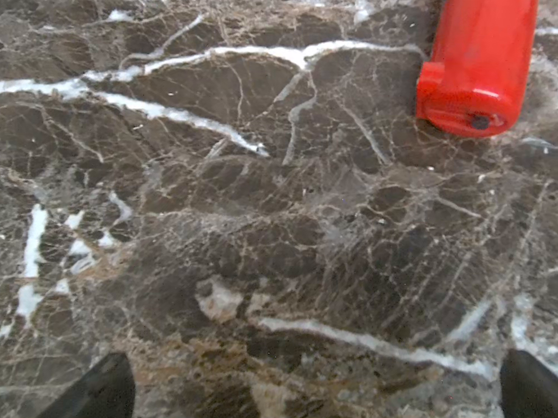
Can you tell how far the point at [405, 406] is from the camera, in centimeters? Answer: 13 cm
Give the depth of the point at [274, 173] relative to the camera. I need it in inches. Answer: 6 in
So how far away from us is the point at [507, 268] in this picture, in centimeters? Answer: 13 cm
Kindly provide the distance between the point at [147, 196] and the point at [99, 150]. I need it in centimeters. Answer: 3 cm
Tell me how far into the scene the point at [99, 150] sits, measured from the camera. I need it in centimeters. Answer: 16 cm
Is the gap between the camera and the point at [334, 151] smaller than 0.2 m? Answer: yep
